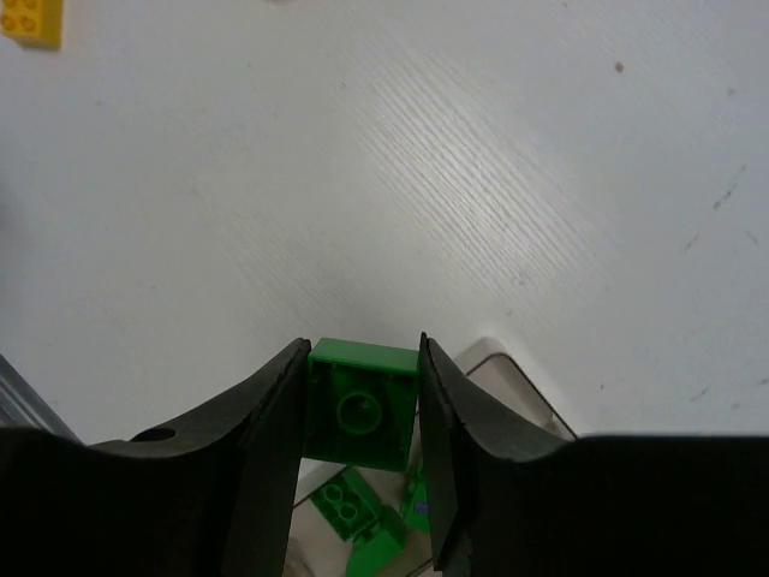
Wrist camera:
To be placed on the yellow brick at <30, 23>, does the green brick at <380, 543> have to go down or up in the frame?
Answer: up
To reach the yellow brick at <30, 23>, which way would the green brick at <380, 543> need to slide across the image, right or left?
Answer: left
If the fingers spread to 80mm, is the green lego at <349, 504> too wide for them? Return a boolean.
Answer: false
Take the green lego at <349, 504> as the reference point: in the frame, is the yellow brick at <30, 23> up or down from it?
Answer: up
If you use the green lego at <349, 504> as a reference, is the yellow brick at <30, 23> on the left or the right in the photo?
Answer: left
